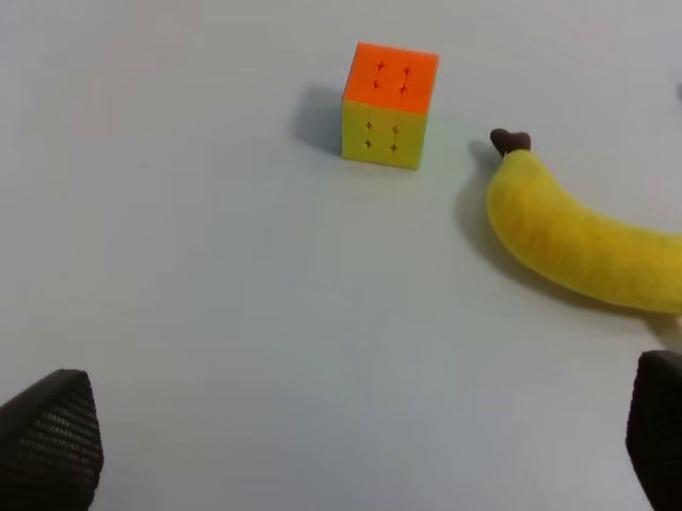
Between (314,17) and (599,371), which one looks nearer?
(599,371)

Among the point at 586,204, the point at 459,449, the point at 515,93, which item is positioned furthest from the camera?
the point at 515,93

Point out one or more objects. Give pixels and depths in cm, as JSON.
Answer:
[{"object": "cube", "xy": [389, 104], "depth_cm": 40.7}]

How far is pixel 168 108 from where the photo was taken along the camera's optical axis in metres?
0.48

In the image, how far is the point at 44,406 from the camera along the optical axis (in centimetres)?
10.1

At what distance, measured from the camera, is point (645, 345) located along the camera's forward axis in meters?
0.39

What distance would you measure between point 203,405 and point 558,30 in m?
0.41

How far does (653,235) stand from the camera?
0.38 metres

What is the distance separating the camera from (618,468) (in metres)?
0.35

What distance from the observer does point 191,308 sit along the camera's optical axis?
39.1 cm

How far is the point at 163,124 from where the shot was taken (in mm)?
468

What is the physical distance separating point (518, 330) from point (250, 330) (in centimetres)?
15.9

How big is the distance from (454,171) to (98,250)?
0.791 ft

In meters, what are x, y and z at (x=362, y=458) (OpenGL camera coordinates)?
(0.010, -0.107, -0.347)

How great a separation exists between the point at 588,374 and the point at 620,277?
5.9 cm

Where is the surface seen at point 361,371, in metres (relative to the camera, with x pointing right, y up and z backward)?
(0.010, -0.066, -0.373)

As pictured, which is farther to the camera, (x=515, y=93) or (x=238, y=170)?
(x=515, y=93)

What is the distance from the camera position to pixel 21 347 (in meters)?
0.37
